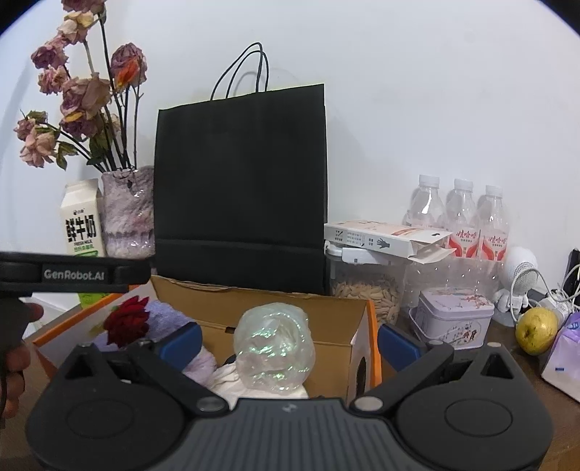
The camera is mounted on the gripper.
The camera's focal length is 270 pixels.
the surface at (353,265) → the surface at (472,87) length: 38cm.
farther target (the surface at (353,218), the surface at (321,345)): The surface at (353,218).
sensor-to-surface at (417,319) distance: 35cm.
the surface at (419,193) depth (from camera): 37cm.
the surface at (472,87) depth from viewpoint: 31cm.
